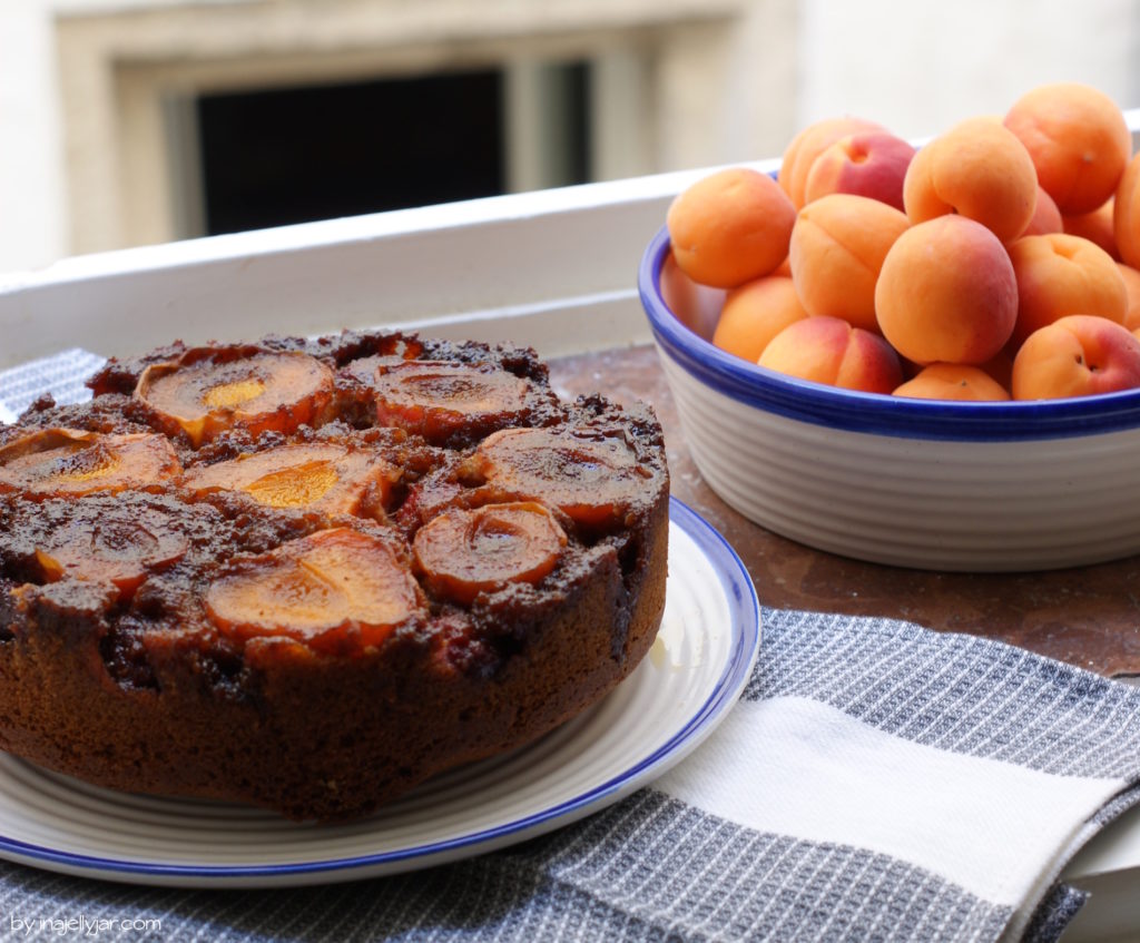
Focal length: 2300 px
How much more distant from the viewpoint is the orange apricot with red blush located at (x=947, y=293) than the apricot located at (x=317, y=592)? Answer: About 9.3 centimeters.
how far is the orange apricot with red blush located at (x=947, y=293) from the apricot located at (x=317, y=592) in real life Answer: Looks like 21.2 centimeters.
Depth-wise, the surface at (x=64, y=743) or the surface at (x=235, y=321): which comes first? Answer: It looks like the surface at (x=64, y=743) is nearer.
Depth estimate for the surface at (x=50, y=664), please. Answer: 57.3 centimeters from the camera.
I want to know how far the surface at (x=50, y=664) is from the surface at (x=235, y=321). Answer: Around 32.8 centimeters, point to point.
